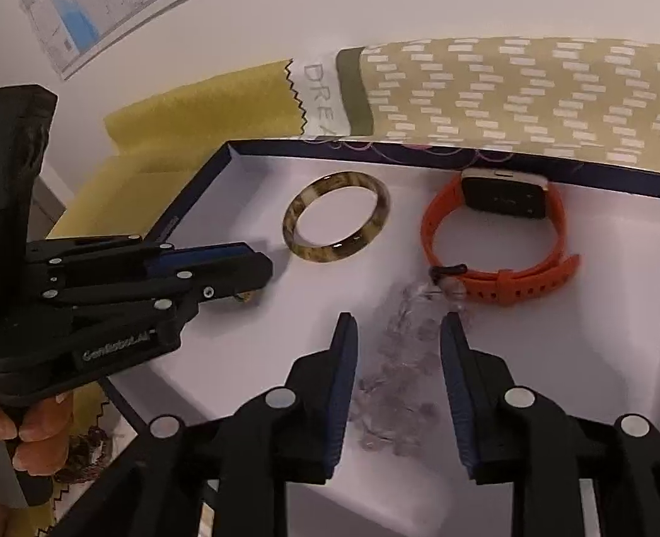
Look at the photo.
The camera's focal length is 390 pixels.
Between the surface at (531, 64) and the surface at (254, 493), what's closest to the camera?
surface at (254, 493)

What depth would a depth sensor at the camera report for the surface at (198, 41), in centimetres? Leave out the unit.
34.0

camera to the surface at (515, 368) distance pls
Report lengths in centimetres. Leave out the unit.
13.2

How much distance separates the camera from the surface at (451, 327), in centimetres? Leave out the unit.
10.9

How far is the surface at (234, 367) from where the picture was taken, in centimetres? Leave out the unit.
18.9

